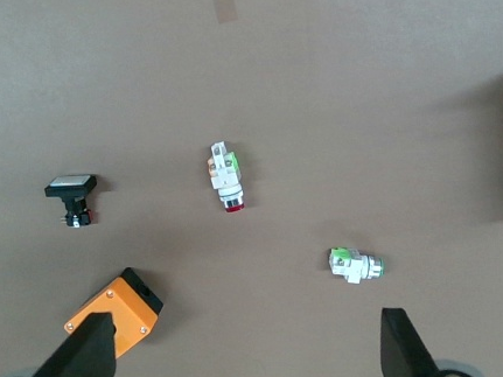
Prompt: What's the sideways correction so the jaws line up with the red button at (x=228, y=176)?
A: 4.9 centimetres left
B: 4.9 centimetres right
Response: A

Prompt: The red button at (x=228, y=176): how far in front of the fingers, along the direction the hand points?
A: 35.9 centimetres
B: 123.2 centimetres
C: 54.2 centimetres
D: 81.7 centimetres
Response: A

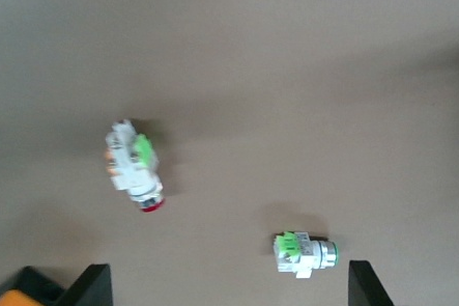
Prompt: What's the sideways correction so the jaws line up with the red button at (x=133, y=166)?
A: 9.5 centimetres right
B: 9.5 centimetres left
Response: B

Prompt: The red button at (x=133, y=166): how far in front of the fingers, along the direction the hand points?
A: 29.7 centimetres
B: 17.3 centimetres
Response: B

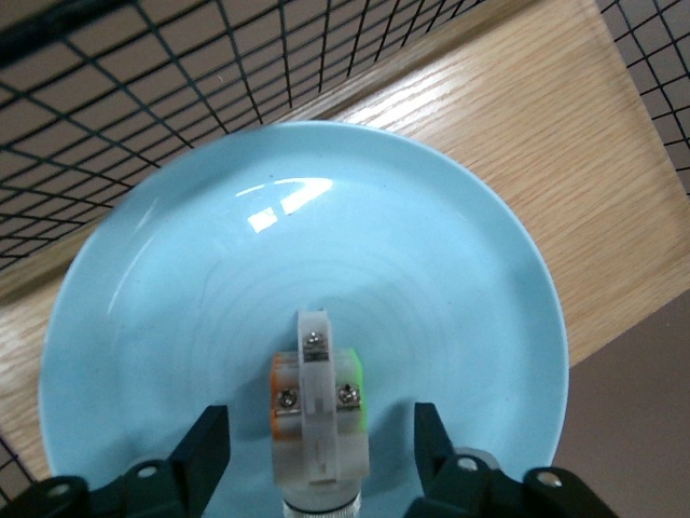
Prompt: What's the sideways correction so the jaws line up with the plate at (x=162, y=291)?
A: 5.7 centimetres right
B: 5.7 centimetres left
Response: B

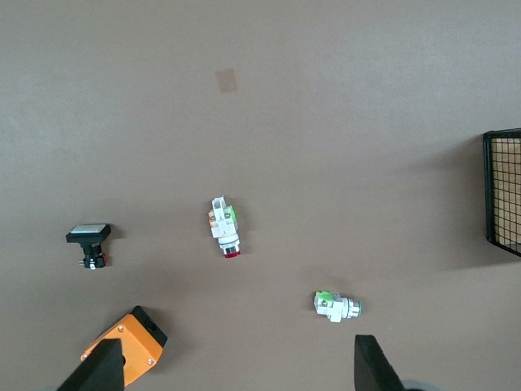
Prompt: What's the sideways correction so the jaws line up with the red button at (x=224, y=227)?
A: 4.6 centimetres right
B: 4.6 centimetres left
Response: B

